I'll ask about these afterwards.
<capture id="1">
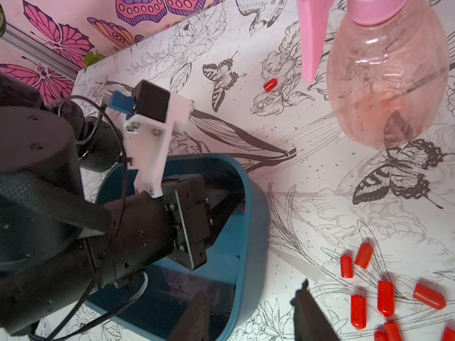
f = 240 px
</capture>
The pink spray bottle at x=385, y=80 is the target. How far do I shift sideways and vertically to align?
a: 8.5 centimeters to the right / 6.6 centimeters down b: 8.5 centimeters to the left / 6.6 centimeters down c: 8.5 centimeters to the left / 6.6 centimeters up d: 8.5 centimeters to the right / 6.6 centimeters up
d
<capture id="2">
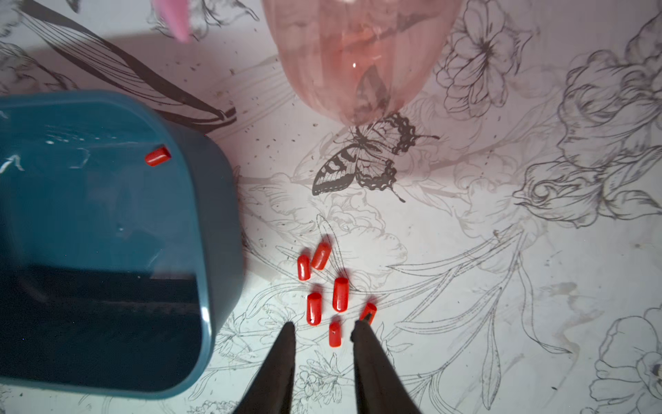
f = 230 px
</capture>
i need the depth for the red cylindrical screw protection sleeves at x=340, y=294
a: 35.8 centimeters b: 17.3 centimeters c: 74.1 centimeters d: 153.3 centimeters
b
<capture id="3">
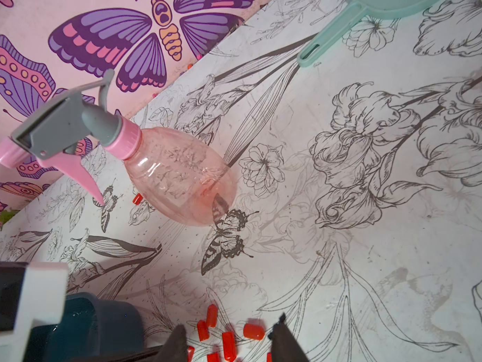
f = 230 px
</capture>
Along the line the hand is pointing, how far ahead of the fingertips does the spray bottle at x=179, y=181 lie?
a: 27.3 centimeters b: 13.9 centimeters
b
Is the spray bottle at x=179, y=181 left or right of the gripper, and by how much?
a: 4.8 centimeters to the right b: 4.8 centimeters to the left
b
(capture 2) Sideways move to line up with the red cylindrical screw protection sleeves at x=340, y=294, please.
1.0 centimeters to the right
